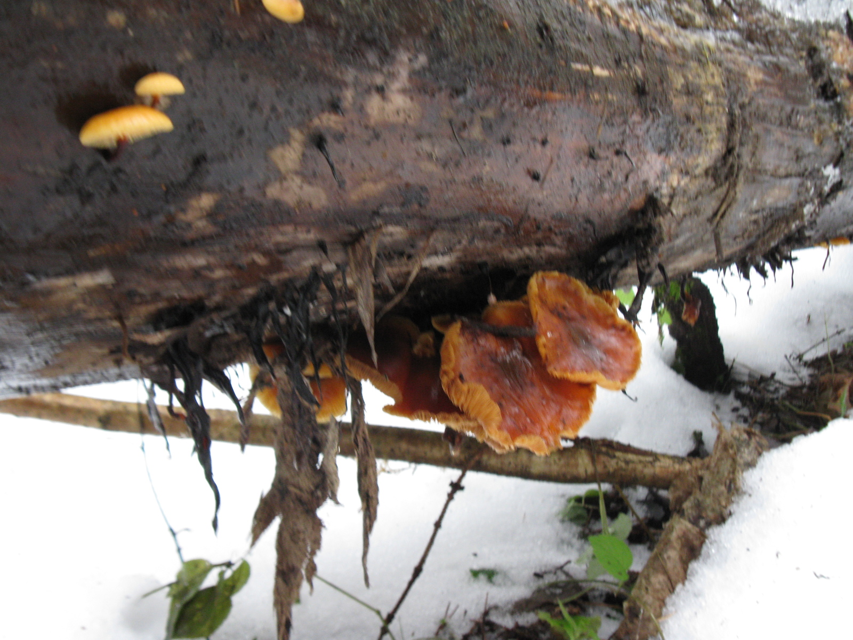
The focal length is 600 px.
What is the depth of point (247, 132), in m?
0.150
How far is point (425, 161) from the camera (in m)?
0.172
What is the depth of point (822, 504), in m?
0.273
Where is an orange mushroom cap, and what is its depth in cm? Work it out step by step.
Position in the image: (510, 385)
Edge pixels: (452, 325), (563, 436)
Span in the image = √((563 - 452)² + (436 - 325)²) = 157 px
Actual span ≈ 5.9 cm
Depth = focal length × actual span / span in the image = 600 × 5.9 / 157 = 22.5 cm
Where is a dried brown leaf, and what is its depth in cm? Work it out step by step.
Position in the image: (364, 469)
Edge pixels: (356, 380), (369, 584)
Span in the image = √((369 - 356)² + (584 - 380)²) = 204 px
Actual span ≈ 8.4 cm
Depth = focal length × actual span / span in the image = 600 × 8.4 / 204 = 24.7 cm
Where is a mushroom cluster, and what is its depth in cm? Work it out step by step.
Position in the image: (497, 367)
Edge pixels: (261, 394), (640, 346)
Span in the image = √((640 - 261)² + (394 - 346)²) = 382 px
Actual span ≈ 14.5 cm
Depth = focal length × actual span / span in the image = 600 × 14.5 / 382 = 22.8 cm
